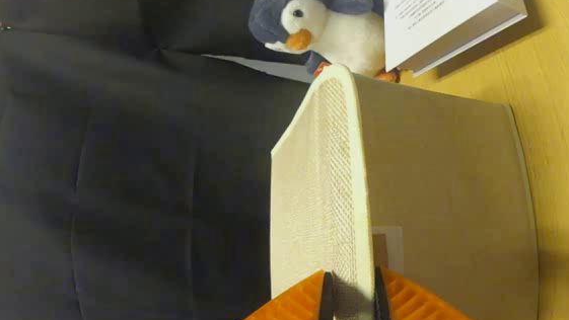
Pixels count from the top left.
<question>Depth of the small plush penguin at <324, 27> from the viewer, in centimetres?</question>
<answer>39.0 cm</answer>
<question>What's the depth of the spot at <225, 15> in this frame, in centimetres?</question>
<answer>86.5 cm</answer>
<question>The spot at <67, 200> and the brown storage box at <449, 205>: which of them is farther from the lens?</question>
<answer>the spot at <67, 200></answer>
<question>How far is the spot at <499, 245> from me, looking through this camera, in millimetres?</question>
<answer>187 mm</answer>
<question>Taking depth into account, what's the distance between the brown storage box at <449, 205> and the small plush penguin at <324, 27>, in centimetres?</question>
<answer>31.1 cm</answer>
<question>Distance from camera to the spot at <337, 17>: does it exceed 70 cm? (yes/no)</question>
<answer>no</answer>
